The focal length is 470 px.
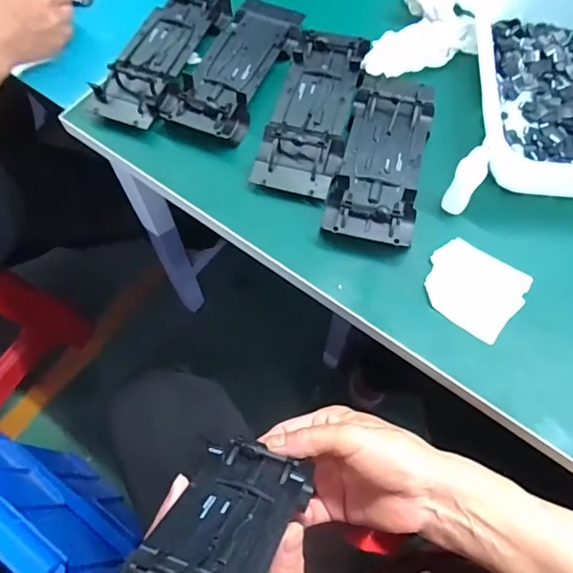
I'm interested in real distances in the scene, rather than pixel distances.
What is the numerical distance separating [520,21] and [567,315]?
0.313m

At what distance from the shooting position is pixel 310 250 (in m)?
0.415

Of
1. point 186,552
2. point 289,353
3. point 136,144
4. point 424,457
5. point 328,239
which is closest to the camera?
point 186,552

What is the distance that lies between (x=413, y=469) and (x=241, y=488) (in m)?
0.120

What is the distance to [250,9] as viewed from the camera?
20.11 inches

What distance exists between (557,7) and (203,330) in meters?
0.938

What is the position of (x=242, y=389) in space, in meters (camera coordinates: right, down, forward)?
(-0.111, 0.257, 1.181)

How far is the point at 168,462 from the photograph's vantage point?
0.516m

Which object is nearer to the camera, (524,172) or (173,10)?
(524,172)

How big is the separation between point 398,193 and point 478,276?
9.7 cm

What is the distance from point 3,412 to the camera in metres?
1.027

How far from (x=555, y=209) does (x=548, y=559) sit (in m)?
0.283

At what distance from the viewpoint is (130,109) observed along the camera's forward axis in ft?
1.509

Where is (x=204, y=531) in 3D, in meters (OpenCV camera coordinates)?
(-0.046, 0.139, 0.269)

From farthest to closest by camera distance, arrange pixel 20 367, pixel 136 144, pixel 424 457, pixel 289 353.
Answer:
1. pixel 289 353
2. pixel 20 367
3. pixel 136 144
4. pixel 424 457

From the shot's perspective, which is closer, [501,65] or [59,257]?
[501,65]

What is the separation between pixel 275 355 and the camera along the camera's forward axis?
114.2 cm

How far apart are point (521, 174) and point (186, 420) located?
0.426 metres

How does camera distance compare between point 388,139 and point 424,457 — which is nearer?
point 424,457

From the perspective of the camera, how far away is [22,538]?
0.499 meters

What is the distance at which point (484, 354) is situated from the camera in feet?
1.226

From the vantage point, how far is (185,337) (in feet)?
3.917

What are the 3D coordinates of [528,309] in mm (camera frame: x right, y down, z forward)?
(199, 19, 388)
